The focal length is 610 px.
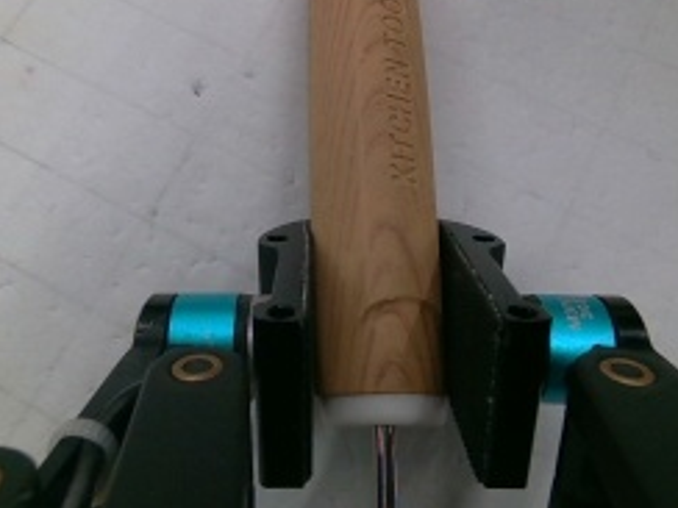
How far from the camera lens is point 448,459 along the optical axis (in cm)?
10.7

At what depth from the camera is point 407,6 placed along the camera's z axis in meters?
0.090

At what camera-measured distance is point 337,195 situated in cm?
8.3

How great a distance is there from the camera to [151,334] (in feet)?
0.253

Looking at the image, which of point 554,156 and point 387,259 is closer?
point 387,259

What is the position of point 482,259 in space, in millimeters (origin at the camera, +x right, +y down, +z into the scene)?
(19, 1, 80)

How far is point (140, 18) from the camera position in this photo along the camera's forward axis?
125mm

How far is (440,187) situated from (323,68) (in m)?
0.040

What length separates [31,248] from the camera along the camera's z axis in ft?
0.370

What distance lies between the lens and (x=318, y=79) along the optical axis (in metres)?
0.089

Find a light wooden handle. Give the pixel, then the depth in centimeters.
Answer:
(373, 123), 8.4 centimeters

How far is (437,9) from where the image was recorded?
5.04 inches

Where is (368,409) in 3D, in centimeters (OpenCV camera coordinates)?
(0.4, 2.0, 8.0)

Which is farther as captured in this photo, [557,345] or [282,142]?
[282,142]

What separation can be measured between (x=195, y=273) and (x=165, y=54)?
47 millimetres

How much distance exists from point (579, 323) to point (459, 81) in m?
0.066

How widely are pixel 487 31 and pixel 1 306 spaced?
111 millimetres
